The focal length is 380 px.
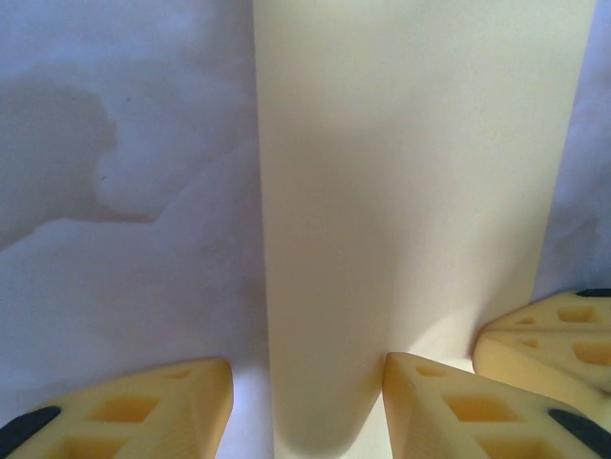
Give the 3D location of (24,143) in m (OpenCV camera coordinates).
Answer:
(-0.043, -0.014, 0.058)

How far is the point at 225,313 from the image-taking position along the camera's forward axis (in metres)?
0.079

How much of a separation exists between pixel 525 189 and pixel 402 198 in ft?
0.124

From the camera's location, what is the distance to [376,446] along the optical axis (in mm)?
111

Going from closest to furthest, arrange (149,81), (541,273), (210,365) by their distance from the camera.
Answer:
1. (149,81)
2. (210,365)
3. (541,273)

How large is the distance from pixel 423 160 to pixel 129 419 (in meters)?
0.080

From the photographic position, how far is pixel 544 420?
6.1 centimetres

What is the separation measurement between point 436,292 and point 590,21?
0.238 ft

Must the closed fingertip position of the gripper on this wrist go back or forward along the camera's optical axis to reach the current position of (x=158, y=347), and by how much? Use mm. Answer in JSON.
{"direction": "back", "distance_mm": 17}

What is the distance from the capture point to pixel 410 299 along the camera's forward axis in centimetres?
9.6

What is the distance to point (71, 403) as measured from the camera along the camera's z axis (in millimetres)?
66

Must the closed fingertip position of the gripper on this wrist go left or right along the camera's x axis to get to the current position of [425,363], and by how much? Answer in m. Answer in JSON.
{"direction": "right", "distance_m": 0.027}

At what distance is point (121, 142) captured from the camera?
62 mm

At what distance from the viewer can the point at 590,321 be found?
109mm

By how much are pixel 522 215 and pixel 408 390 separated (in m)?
0.058

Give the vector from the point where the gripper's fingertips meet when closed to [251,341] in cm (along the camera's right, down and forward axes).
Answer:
(-1.1, -1.0, -1.0)

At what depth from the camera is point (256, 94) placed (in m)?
0.067

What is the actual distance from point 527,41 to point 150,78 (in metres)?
0.080

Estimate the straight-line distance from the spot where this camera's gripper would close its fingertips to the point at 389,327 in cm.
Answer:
2.5

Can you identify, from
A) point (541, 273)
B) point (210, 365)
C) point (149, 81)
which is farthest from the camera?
point (541, 273)

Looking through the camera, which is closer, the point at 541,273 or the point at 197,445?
the point at 197,445

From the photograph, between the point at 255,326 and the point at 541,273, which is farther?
the point at 541,273

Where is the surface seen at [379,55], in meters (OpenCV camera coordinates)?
(0.015, -0.034, 0.072)

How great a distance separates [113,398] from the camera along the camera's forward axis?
7.0cm

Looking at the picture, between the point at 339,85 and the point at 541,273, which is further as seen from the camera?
the point at 541,273

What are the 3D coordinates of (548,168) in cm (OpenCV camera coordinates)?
(6.5, -1.7, 9.7)
